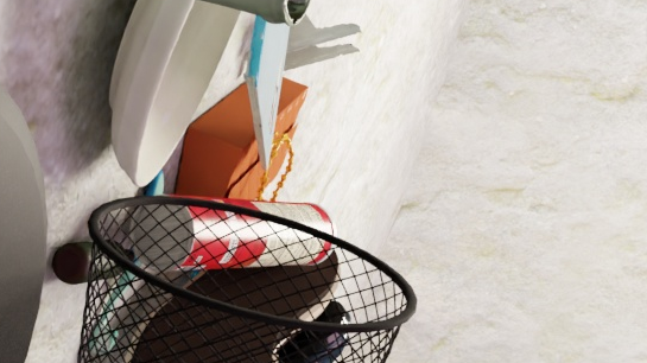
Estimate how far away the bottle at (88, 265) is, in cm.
67.8
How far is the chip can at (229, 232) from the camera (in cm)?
79.0
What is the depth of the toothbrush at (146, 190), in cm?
75.1
